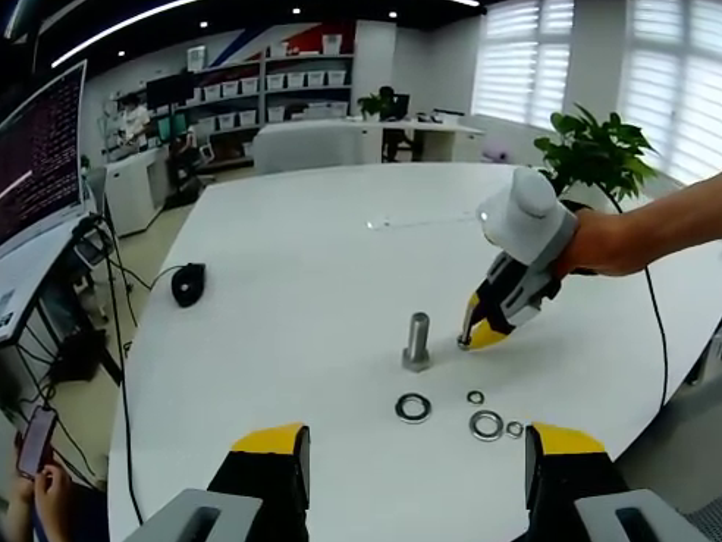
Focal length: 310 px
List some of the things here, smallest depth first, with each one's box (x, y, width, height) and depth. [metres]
- silver metal bolt: [402, 311, 29, 61]; 0.335 m
- black computer mouse: [172, 263, 33, 44]; 0.391 m
- green potted plant: [534, 104, 123, 106]; 0.733 m
- white storage bin: [241, 76, 17, 19]; 3.298 m
- white storage bin: [323, 34, 19, 22]; 3.471 m
- white storage bin: [286, 72, 19, 16]; 3.560 m
- white storage bin: [239, 110, 18, 16]; 3.561 m
- white storage bin: [327, 71, 19, 16]; 3.797 m

